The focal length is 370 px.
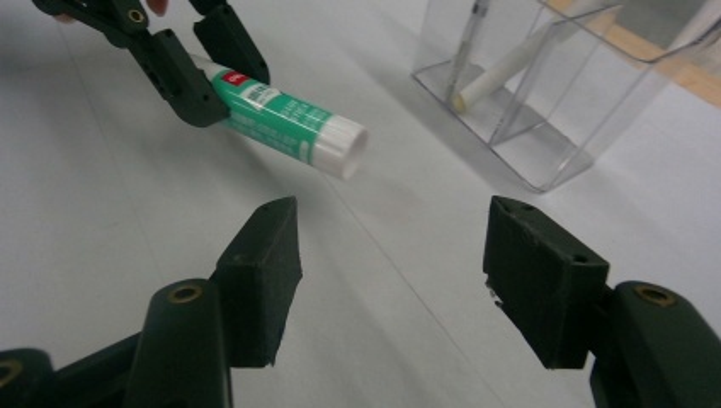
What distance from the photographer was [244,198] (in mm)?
190

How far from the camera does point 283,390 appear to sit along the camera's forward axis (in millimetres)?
140

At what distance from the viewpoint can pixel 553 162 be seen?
193mm

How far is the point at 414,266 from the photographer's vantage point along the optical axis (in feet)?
0.580

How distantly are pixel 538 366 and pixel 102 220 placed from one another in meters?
0.209

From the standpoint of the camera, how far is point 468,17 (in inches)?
7.96

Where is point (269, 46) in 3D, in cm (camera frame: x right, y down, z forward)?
(-6.6, -11.6, 27.1)

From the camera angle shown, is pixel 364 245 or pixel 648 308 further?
pixel 364 245

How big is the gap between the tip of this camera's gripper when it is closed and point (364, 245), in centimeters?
7.0

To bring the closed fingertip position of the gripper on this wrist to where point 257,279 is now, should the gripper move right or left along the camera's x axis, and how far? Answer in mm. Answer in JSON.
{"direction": "left", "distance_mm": 28}

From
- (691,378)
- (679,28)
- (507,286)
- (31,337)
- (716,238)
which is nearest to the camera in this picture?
(691,378)

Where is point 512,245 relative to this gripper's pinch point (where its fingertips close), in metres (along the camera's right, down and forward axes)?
(0.027, 0.001, -0.026)

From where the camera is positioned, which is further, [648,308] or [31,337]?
[31,337]

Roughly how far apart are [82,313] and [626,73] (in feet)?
0.789

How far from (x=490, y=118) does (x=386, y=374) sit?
0.153 metres

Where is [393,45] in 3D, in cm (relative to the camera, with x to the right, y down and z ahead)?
(2.7, -12.5, 28.8)

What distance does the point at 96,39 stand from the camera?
0.834 ft

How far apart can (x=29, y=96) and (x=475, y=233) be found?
26.8 centimetres

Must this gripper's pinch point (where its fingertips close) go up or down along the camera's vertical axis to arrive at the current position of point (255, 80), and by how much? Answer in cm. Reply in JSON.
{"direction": "up", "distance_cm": 6.3}

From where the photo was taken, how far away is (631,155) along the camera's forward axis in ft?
0.788

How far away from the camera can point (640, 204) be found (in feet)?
0.706

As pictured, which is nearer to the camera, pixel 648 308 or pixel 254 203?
pixel 648 308

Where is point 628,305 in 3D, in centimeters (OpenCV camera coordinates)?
(4.6, 1.7, 6.3)

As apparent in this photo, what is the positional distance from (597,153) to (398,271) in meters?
0.137

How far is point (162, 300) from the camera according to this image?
65mm

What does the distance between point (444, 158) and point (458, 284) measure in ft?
0.263

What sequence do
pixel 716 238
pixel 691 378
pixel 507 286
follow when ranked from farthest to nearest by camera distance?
pixel 716 238, pixel 507 286, pixel 691 378
